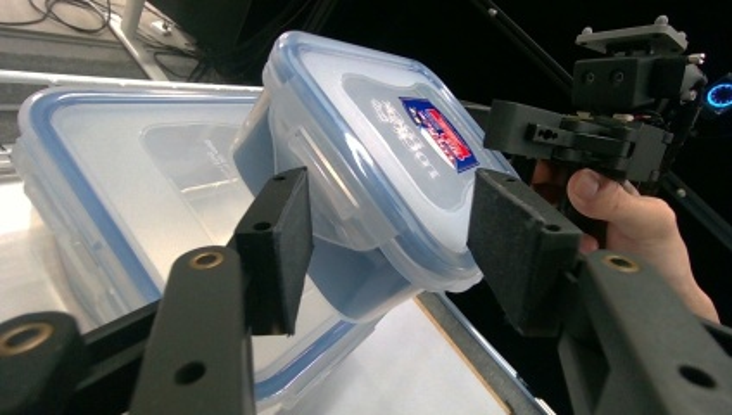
Let me know the depth of the red-and-blue label. In cm, please.
18.7 centimetres.
